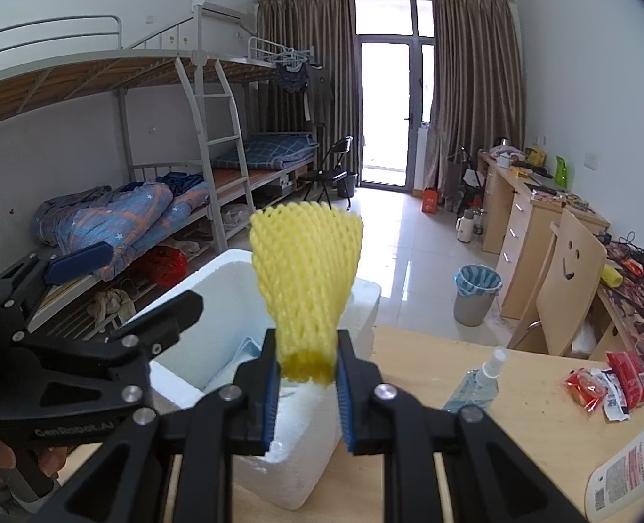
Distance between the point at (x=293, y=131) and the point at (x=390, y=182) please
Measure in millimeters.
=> From the point at (x=293, y=131) to the point at (x=390, y=182) it is 1403 mm.
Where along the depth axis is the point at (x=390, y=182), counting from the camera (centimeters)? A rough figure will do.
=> The camera is separated from the point at (x=390, y=182) by 354 cm.
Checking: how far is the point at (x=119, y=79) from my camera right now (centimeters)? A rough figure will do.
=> The point at (x=119, y=79) has a depth from the camera of 137 cm.
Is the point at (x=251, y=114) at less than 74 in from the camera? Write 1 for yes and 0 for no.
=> 0
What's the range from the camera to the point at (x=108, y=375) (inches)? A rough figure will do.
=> The distance between the lens and the point at (x=108, y=375) is 3 in.
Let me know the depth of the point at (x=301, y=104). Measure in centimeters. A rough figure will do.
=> The distance between the lens and the point at (x=301, y=104) is 325 cm.
